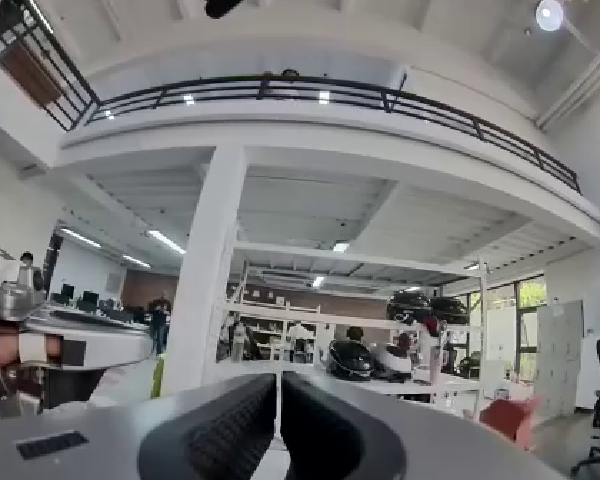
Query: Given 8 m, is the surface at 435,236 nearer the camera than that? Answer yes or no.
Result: Yes.
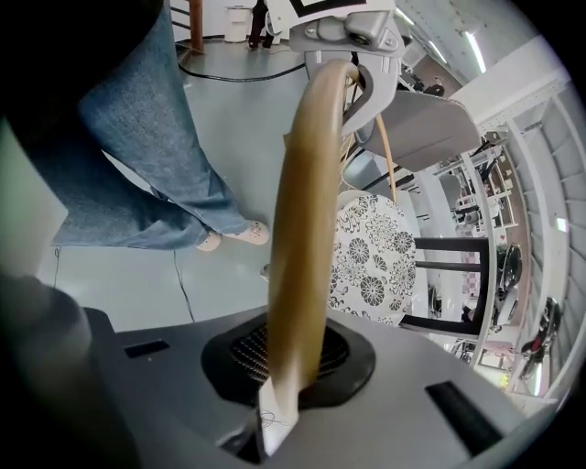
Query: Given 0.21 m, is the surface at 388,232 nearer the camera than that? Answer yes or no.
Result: No.
